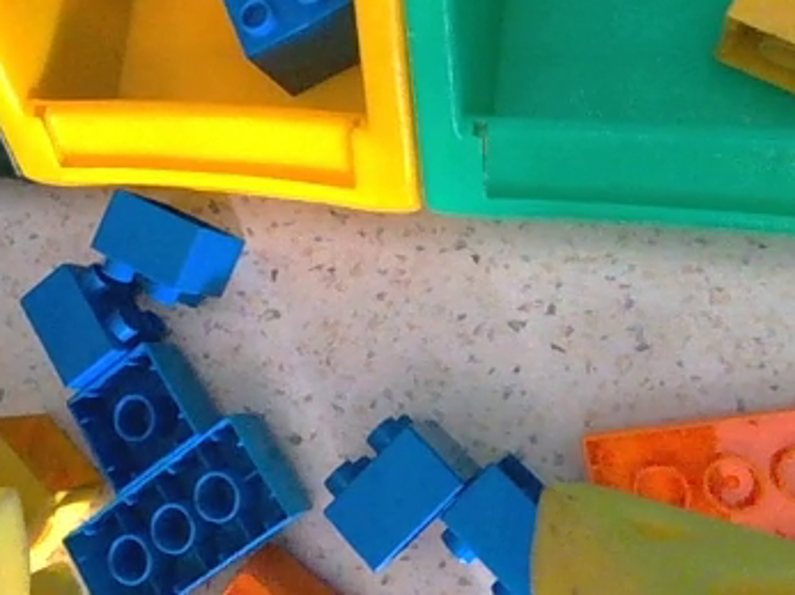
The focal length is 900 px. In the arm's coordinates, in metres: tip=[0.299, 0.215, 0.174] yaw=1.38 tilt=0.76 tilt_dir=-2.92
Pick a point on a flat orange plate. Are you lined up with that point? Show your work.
Flat orange plate: at (745, 472)
Spot straight below the gripper: (481, 458)
Offset right in the picture: about 0.060 m
Offset up in the picture: about -0.004 m
Picture right, in the arm's axes = (cos(yaw), sin(yaw)) = (cos(1.38), sin(1.38)) = (0.190, 0.982)
Picture up, in the arm's axes = (-sin(yaw), cos(yaw)) = (-0.982, 0.190)
Move = offset right * picture right + offset up * picture up = 0.060 * (0.190, 0.982) + (-0.004) * (-0.982, 0.190) = (0.015, 0.058) m
New position = tip + move = (0.299, 0.215) + (0.015, 0.058) = (0.314, 0.273) m
Length of the move = sqrt(0.015^2 + 0.058^2) = 0.060 m
Lined up (within 0.02 m)? 0.060 >= 0.02, so no
